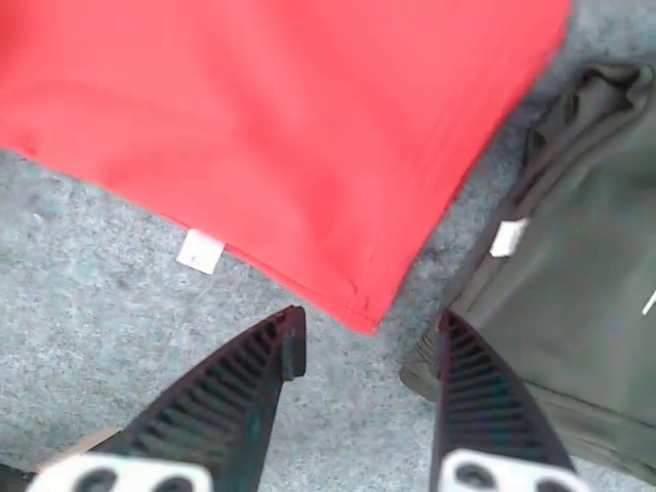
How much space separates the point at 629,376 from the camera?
220mm

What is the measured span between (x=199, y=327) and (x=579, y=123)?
7.22 inches

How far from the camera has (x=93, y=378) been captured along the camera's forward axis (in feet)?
0.772

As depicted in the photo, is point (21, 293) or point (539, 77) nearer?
point (539, 77)

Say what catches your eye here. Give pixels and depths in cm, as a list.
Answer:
- small white label [200, 252]: 21.0 cm

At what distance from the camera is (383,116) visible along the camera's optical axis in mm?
189

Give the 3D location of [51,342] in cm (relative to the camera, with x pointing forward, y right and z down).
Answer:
(22.7, -14.0, 4.7)

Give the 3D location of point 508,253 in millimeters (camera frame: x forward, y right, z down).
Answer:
(178, 66, 3)

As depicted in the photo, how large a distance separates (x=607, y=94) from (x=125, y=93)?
178 mm

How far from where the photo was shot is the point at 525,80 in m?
0.183

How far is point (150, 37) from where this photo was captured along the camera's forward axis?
0.575ft

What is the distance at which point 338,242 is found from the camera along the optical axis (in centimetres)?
20.9

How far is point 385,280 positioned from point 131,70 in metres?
0.138

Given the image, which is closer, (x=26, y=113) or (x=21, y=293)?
(x=26, y=113)

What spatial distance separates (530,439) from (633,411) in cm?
18.8

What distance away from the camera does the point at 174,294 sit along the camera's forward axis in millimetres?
218

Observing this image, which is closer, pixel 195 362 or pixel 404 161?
pixel 404 161

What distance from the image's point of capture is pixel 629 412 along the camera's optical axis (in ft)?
0.744
